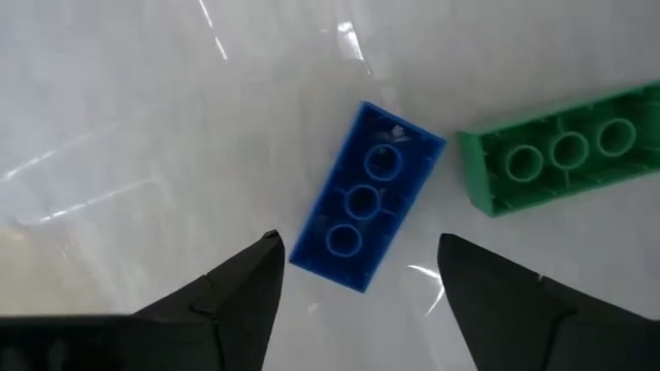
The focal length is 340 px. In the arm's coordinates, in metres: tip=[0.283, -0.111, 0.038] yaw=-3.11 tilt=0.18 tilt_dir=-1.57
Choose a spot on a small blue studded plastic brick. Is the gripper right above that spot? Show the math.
Small blue studded plastic brick: pixel (366, 196)
Where the gripper would land: (360, 235)
Gap right in the picture ≈ 0.001 m
Gap up in the picture ≈ 0.014 m
Picture right, in the arm's axes = (cos(yaw), sin(yaw)) = (cos(-3.11), sin(-3.11)) = (-1.000, -0.032)
Picture up, in the arm's axes = (-sin(yaw), cos(yaw)) = (0.032, -1.000)
Move = gap right × picture right + gap up × picture up = 0.001 × (-1.000, -0.032) + 0.014 × (0.032, -1.000) = (-0.001, -0.014) m
New position = tip + move = (0.283, -0.111) + (-0.001, -0.014) = (0.282, -0.125) m
Distance to move = √((-0.001)² + (-0.014)²) = 0.014 m
Lined up (within 0.02 m)? 0.014 < 0.02, so yes
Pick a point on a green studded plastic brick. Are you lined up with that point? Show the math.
Green studded plastic brick: pixel (557, 149)
Where the gripper would land: (360, 235)
Gap right in the picture ≈ 0.069 m
Gap up in the picture ≈ 0.031 m
Picture right, in the arm's axes = (cos(yaw), sin(yaw)) = (cos(-3.11), sin(-3.11)) = (-1.000, -0.032)
Picture up, in the arm's axes = (-sin(yaw), cos(yaw)) = (0.032, -1.000)
Move = gap right × picture right + gap up × picture up = 0.069 × (-1.000, -0.032) + 0.031 × (0.032, -1.000) = (-0.068, -0.033) m
New position = tip + move = (0.283, -0.111) + (-0.068, -0.033) = (0.215, -0.144) m
Distance to move = √((-0.068)² + (-0.033)²) = 0.076 m
Lined up (within 0.02 m)? 0.076 ≥ 0.02, so no
